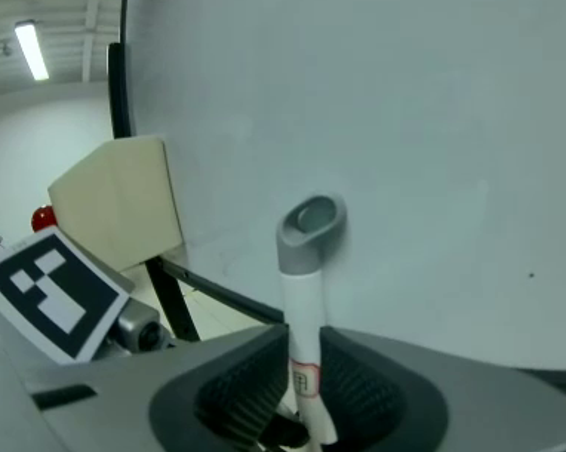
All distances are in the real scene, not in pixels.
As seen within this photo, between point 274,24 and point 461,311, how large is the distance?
153 mm

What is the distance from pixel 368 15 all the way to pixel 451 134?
0.177ft

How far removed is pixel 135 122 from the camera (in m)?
0.225

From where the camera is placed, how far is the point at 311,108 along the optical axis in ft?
0.285

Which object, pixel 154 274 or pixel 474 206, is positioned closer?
pixel 474 206

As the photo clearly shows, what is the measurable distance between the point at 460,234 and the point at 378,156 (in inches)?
1.65

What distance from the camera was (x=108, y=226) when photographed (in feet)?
0.536

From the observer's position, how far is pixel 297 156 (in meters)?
0.100

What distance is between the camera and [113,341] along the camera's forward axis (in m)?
0.094

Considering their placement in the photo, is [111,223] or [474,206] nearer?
[474,206]

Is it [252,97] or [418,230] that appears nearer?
[418,230]

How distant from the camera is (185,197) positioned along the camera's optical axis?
7.29 inches

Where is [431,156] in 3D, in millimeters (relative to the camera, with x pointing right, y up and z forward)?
(51, 23, 64)

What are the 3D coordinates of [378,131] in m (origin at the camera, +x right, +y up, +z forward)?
(0.035, 0.035, 0.073)

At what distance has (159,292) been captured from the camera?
0.322 m

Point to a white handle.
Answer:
[303,323]

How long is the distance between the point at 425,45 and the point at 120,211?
8.84 inches

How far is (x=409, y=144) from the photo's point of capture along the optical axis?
67 mm
